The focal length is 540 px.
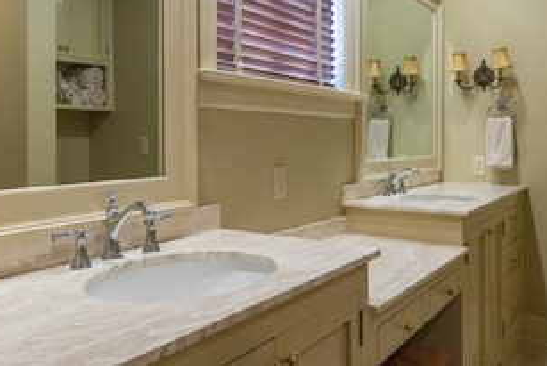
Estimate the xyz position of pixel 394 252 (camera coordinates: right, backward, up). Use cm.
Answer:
(48, -216, -27)

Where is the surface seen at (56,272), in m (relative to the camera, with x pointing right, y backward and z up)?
(-0.50, -1.23, -0.20)

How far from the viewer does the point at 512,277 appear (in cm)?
302

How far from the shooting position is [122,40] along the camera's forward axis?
1512 millimetres

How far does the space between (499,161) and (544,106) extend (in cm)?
42

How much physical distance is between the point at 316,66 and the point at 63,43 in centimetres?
118

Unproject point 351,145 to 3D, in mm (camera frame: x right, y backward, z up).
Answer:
(370, -2555, 184)

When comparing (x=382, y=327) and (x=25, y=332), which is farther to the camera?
(x=382, y=327)

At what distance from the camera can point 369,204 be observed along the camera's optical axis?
248 cm

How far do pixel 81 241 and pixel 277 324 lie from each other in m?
0.51

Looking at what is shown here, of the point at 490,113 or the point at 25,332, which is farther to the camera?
the point at 490,113

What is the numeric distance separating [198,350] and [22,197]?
636 millimetres

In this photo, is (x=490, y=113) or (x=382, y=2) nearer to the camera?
(x=382, y=2)

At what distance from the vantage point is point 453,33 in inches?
138

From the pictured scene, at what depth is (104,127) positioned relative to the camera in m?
1.47

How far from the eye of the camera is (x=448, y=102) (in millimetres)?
3560

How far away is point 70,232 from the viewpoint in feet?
4.22

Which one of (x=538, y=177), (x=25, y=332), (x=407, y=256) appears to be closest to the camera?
(x=25, y=332)

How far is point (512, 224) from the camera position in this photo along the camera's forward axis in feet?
9.94

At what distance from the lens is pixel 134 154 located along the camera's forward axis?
154 centimetres

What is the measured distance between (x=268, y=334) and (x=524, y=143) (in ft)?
9.23

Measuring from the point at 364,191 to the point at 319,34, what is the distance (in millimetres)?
798

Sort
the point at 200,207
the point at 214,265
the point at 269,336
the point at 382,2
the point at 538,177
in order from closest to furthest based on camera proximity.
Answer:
the point at 269,336
the point at 214,265
the point at 200,207
the point at 382,2
the point at 538,177
